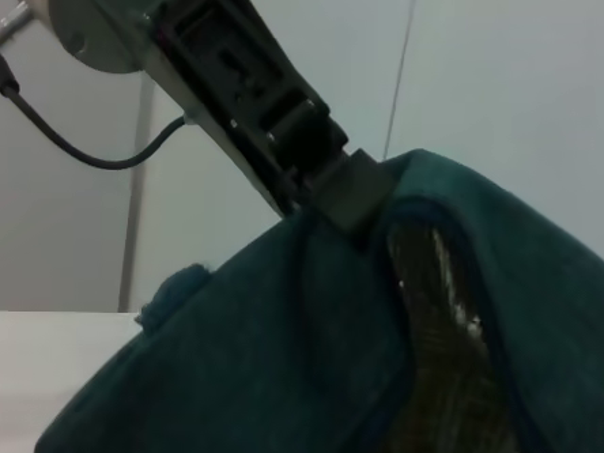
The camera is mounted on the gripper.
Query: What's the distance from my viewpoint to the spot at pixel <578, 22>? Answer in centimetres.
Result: Around 48.8 cm
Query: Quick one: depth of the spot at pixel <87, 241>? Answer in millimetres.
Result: Around 1398 mm
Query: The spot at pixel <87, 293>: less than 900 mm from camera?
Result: No
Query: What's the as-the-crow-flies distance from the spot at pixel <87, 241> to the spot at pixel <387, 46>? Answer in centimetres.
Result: Around 86.4 cm
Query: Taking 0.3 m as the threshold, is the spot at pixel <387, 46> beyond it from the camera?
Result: Yes
